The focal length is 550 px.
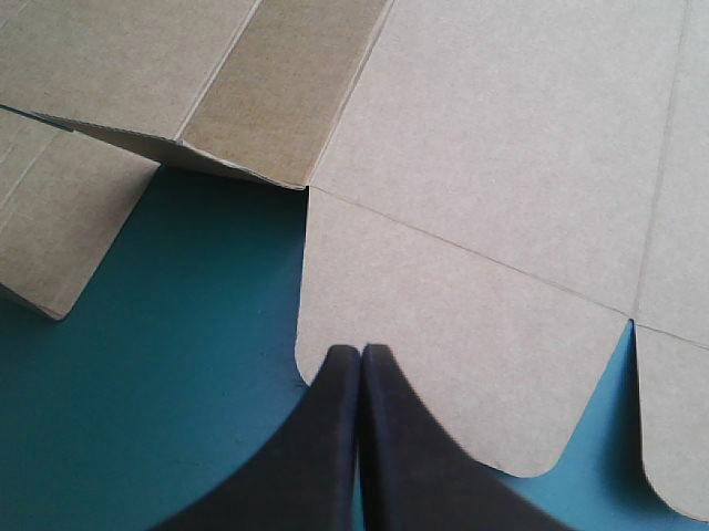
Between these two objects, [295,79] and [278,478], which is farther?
[295,79]

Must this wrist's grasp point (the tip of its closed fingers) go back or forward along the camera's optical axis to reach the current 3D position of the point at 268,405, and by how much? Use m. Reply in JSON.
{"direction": "forward", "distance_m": 0.155}

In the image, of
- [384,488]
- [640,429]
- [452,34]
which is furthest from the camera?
[452,34]

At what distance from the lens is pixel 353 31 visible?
0.371 metres

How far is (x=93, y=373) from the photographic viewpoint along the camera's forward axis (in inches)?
11.15

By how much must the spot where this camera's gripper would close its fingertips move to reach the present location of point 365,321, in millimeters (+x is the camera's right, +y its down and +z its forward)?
(5, 11, 167)

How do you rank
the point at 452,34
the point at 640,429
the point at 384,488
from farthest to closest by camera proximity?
the point at 452,34 > the point at 640,429 > the point at 384,488

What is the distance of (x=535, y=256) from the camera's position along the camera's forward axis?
308 mm

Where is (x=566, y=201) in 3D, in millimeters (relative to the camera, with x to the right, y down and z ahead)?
(125, -22, 322)

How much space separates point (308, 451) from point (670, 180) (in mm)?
324

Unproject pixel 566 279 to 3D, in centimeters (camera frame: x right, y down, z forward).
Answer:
(11.7, 2.2, 30.2)

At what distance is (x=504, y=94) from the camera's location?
353mm

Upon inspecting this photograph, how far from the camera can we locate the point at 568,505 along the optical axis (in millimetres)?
258

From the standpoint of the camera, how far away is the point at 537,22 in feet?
1.240

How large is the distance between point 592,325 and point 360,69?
0.210 metres

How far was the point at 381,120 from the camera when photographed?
1.128 feet

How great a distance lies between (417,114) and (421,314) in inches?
5.16

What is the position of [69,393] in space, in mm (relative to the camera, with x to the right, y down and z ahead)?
(-144, 78, 279)

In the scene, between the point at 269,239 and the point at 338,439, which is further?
the point at 269,239

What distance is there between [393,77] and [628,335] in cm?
20.7

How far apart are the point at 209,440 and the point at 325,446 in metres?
0.214

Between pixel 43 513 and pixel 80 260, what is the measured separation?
0.416 feet

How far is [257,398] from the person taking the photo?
0.278 m

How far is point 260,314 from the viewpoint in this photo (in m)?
0.296

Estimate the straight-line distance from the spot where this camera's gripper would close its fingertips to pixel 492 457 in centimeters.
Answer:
17.1

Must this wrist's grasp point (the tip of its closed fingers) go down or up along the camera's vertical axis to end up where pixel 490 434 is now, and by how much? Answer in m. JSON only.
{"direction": "down", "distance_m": 0.063}

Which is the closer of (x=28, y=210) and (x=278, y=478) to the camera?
(x=278, y=478)
